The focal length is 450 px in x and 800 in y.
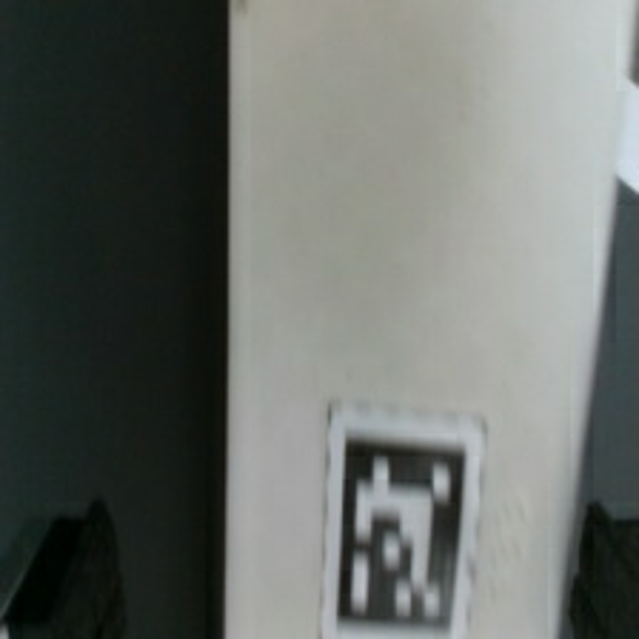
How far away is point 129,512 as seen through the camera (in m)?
0.11

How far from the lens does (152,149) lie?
0.313ft

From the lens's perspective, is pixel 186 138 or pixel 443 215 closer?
pixel 443 215

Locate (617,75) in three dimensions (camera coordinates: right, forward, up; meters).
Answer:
(0.044, 0.067, 0.020)

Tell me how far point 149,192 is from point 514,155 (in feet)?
0.24

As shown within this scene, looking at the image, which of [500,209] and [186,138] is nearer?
[500,209]

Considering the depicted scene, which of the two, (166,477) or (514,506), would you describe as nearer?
(514,506)

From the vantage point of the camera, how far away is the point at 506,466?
0.08 meters

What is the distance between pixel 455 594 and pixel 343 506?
22 millimetres

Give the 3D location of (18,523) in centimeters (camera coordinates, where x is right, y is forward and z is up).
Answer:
(-7.4, 10.9, -2.8)

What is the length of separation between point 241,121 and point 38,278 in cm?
6.0

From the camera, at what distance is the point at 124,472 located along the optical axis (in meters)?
0.11

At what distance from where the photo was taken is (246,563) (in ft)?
0.26

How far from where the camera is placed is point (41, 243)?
0.10 meters

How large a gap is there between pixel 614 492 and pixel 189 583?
105 mm

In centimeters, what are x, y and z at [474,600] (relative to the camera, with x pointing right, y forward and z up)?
(2.6, 7.9, -2.8)

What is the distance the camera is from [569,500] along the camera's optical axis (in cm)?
7.7

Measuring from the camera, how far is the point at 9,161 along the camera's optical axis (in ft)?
0.31

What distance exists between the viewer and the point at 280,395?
7.3 cm
